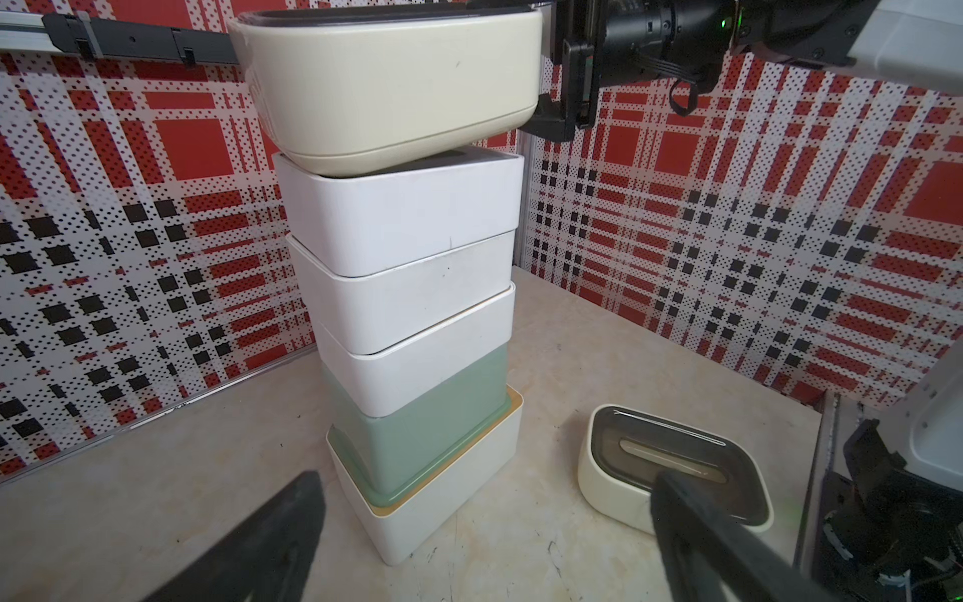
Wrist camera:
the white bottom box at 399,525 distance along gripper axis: 13.9 centimetres
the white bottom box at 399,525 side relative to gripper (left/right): left
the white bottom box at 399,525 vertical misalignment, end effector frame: down: 24.7 centimetres
